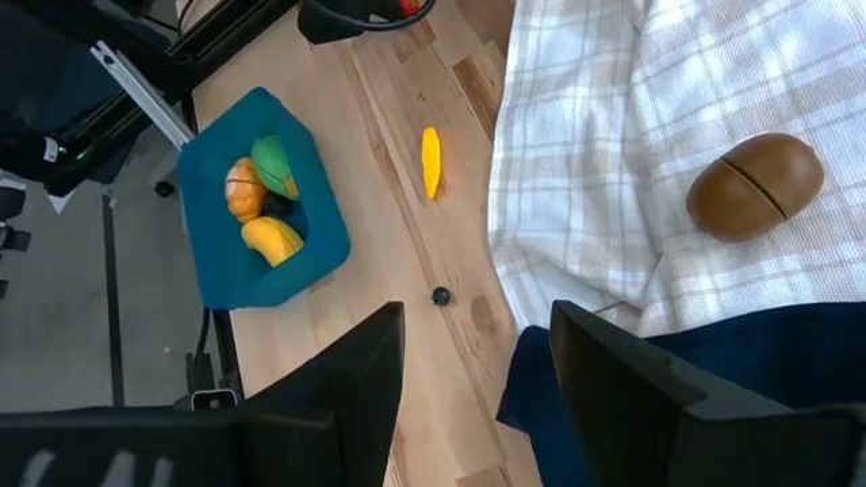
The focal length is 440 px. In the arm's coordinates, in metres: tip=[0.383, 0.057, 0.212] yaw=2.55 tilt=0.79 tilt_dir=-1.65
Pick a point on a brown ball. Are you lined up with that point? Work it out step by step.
Brown ball: pixel (759, 183)
Where the gripper would land if it went straight down: (599, 358)
Offset right in the image ≈ 0.098 m
Offset up in the image ≈ 0.086 m
Image right, in the arm's axes = (cos(yaw), sin(yaw)) = (cos(2.55), sin(2.55)) = (-0.830, 0.558)
Image up, in the arm's axes = (-sin(yaw), cos(yaw)) = (-0.558, -0.830)
Move = offset right · image right + offset up · image up = 0.098 · (-0.830, 0.558) + 0.086 · (-0.558, -0.830) = (-0.129, -0.017) m
New position = tip + move = (0.383, 0.057) + (-0.129, -0.017) = (0.254, 0.040) m
Distance to move = √((-0.129)² + (-0.017)²) = 0.130 m
Lined up (within 0.02 m)? 0.130 ≥ 0.02, so no
